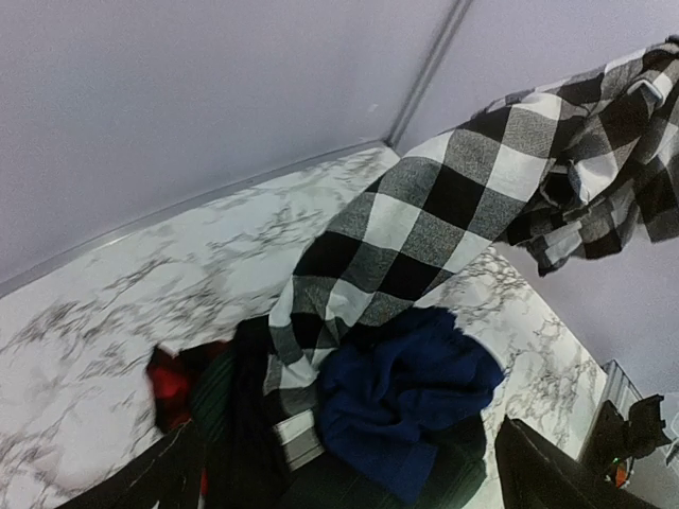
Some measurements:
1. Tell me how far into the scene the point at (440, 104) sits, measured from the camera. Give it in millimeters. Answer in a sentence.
It's about 703 mm away.
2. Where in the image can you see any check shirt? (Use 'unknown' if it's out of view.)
(424, 217)
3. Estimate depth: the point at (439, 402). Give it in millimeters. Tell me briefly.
Depth: 322 mm.
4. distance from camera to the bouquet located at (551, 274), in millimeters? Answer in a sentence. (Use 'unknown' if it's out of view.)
unknown
